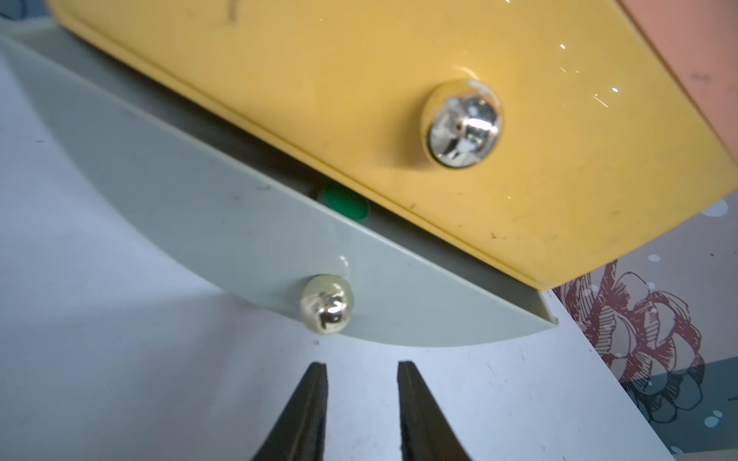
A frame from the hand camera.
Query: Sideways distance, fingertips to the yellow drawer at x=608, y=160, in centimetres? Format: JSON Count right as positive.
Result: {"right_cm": 7.1}
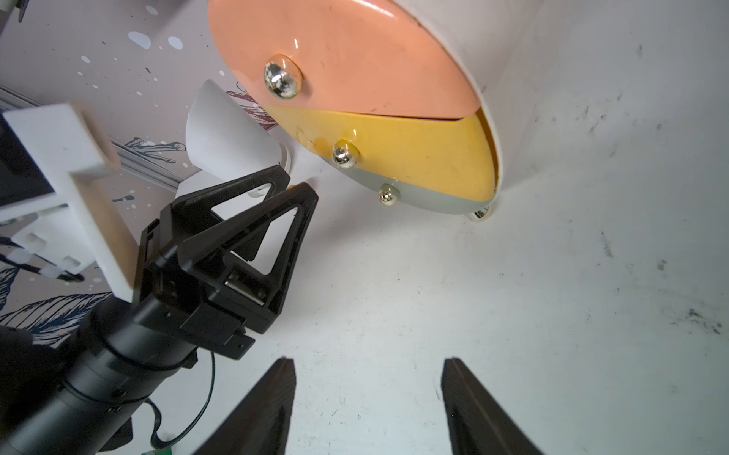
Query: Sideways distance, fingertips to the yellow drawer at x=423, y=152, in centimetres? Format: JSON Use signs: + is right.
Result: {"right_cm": 3.5}
